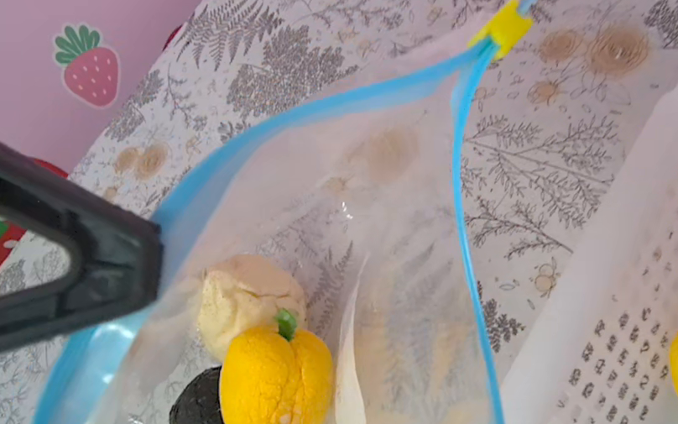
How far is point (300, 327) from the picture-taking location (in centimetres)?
36.4

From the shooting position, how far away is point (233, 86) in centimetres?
57.9

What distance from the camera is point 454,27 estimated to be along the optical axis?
1.510 ft

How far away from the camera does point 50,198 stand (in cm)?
11.2

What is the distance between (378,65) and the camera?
486 mm

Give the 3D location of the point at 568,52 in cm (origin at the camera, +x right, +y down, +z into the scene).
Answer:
(16.8, -10.9, 39.3)

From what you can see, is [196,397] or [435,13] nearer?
[196,397]

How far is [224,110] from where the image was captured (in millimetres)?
570

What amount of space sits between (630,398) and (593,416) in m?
0.03

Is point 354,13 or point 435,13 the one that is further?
point 354,13

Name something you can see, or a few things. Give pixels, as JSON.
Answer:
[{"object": "yellow slider", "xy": [504, 29]}, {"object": "zip-top bag", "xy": [402, 237]}]

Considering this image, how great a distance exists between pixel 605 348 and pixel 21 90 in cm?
65.9

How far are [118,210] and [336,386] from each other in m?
0.25

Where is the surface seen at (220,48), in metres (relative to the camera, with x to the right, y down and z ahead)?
(-0.127, -0.168, 0.623)

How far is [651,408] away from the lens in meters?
0.26

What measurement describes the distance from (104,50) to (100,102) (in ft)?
0.20

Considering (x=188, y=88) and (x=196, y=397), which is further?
(x=188, y=88)

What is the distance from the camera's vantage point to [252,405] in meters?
0.31
